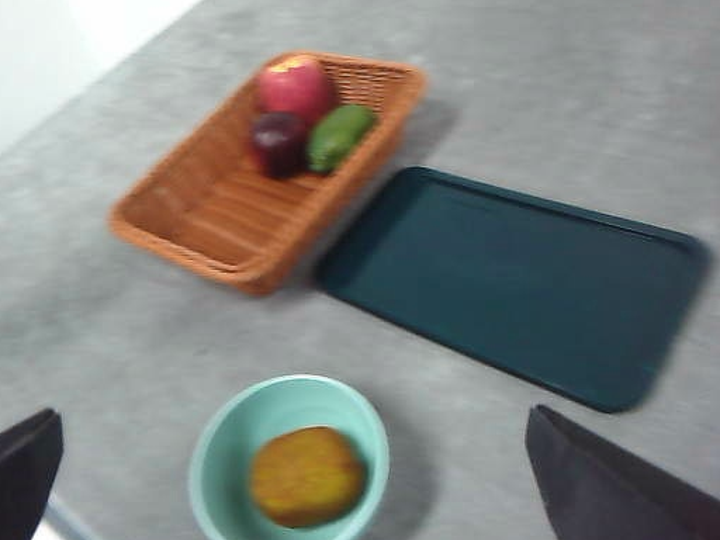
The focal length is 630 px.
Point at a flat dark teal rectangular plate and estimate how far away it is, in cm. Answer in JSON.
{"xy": [515, 281], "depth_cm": 48.6}
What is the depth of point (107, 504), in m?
0.457
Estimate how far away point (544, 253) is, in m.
0.497
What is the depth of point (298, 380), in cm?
41.8
